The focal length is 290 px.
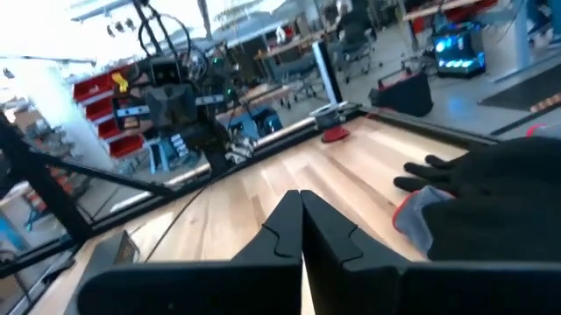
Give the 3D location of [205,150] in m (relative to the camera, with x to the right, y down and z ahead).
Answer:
(-0.170, -0.018, 0.672)

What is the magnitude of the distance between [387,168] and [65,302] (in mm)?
547

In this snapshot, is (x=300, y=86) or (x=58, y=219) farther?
(x=300, y=86)

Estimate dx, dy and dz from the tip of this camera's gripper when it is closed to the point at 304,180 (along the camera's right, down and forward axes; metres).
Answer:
(0.037, 0.023, 0.410)

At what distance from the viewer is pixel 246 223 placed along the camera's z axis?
0.46 m

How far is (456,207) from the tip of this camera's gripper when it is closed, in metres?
0.23

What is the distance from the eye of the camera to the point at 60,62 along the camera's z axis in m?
4.47

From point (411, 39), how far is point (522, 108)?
83.02 inches

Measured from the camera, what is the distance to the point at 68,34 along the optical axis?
4461 millimetres

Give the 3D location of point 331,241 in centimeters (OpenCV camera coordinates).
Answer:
(1.3, 2.1, 7.0)

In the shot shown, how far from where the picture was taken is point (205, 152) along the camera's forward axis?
2.214ft

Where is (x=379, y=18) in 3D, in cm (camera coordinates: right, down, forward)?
(177.7, -242.7, 495.8)

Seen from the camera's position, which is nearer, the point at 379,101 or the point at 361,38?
the point at 379,101

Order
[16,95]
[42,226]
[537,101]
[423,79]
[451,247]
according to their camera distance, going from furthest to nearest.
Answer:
[16,95]
[42,226]
[423,79]
[537,101]
[451,247]

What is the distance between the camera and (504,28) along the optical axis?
2.85 meters

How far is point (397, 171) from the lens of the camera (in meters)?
0.43

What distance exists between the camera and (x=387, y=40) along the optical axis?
500.4 cm

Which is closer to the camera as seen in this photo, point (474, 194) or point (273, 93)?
point (474, 194)

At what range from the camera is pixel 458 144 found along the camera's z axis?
41.6cm

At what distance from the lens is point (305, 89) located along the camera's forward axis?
5.20m

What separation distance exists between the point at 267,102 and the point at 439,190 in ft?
6.83

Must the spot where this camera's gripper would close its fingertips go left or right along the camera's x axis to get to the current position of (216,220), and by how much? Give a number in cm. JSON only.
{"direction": "left", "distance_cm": 11.8}

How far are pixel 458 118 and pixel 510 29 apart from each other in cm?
130.6

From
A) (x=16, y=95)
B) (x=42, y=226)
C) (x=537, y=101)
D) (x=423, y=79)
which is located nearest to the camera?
(x=537, y=101)

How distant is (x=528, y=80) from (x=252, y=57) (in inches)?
144.02

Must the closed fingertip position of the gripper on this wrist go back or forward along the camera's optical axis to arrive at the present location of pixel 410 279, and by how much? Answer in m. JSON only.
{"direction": "back", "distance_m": 0.071}

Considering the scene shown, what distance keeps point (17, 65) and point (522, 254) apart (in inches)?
235.48
